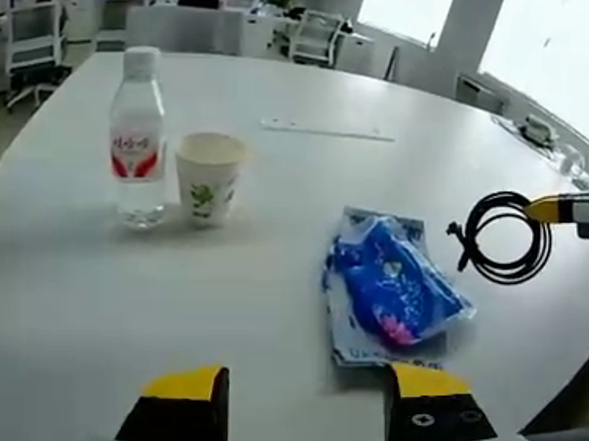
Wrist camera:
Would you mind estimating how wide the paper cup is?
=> 0.055 m
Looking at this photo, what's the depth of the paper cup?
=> 0.335 m
